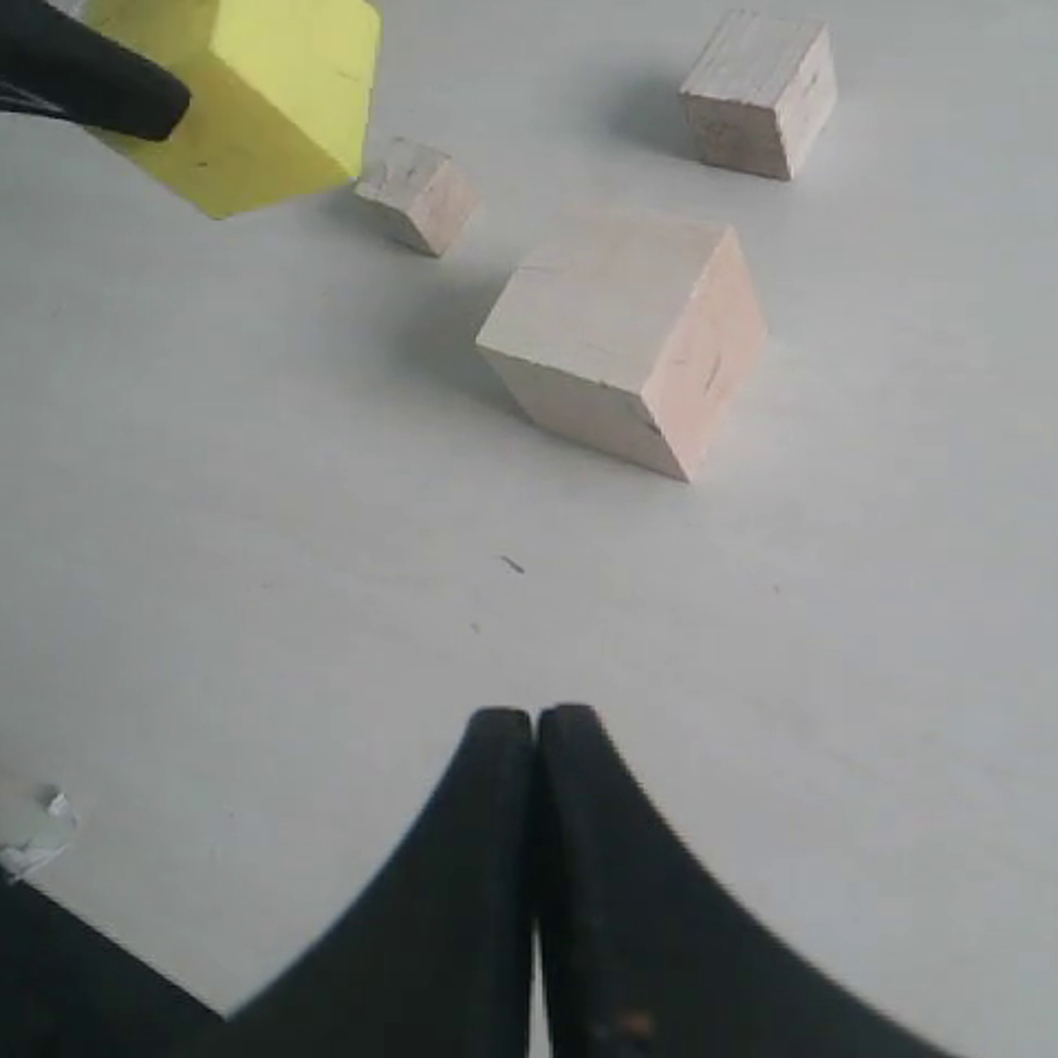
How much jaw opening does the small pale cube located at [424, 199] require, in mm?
Approximately 54 mm
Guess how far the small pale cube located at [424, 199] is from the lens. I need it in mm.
Approximately 555 mm
